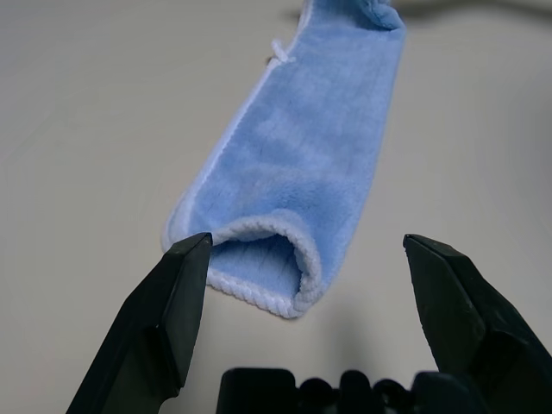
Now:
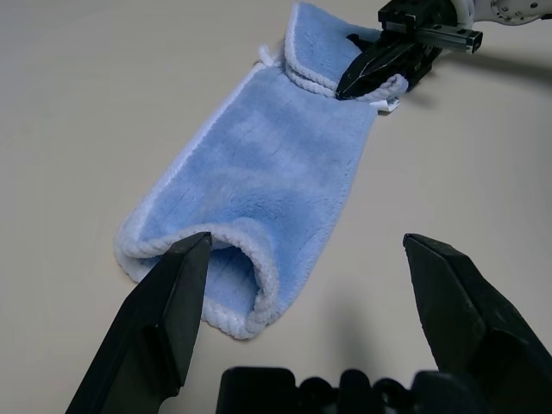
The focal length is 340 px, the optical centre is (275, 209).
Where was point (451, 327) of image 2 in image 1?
on the gripper
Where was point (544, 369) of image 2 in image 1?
on the gripper
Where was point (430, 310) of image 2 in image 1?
on the gripper
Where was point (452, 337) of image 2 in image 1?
on the gripper
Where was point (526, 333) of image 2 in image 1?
on the gripper
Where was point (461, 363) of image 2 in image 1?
on the gripper
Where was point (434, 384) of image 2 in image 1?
on the gripper
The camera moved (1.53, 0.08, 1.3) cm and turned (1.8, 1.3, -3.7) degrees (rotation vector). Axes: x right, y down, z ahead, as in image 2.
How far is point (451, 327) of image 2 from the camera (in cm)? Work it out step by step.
Same point in image 1: it moves with the camera, so can't triangulate
Estimated depth ≈ 8.6 cm
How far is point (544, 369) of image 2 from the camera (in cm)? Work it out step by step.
Same point in image 1: it moves with the camera, so can't triangulate
Estimated depth ≈ 6.3 cm
